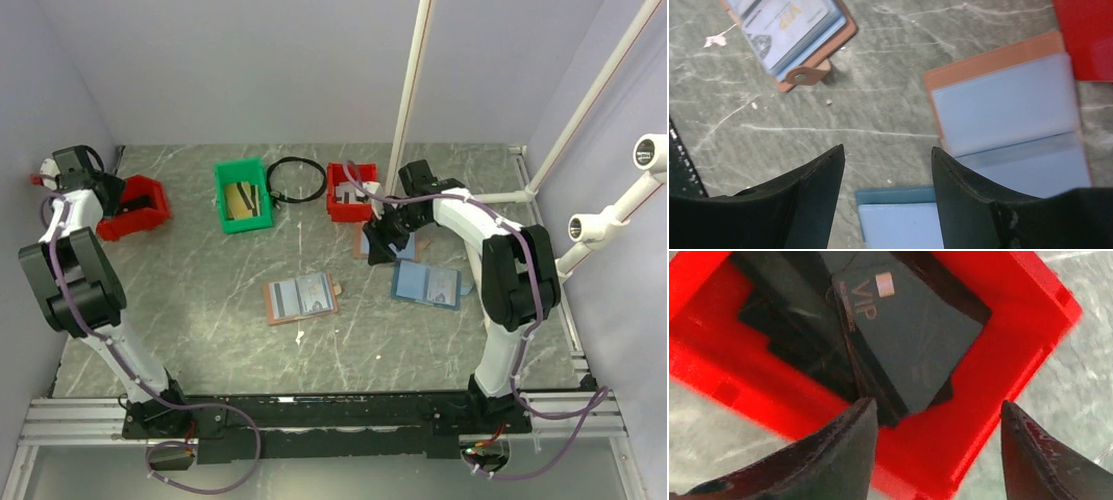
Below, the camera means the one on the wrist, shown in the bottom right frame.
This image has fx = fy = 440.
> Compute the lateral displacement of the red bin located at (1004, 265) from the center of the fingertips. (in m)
right 0.027
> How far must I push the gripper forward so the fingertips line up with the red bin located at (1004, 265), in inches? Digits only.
3.0
